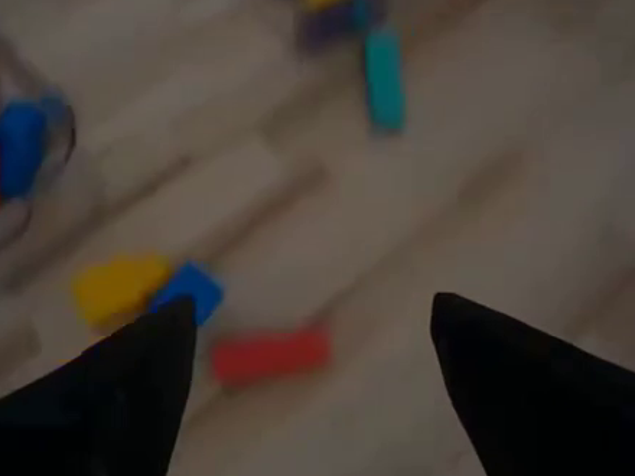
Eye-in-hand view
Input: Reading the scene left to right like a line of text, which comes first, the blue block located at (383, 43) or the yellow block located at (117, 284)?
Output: the yellow block
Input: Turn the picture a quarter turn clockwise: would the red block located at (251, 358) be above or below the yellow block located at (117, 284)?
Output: below
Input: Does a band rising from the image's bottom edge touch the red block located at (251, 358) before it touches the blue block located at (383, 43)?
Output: yes
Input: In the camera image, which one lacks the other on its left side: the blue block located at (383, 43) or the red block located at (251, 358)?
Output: the red block
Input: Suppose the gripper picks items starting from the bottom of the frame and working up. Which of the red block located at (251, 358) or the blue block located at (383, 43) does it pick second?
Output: the blue block
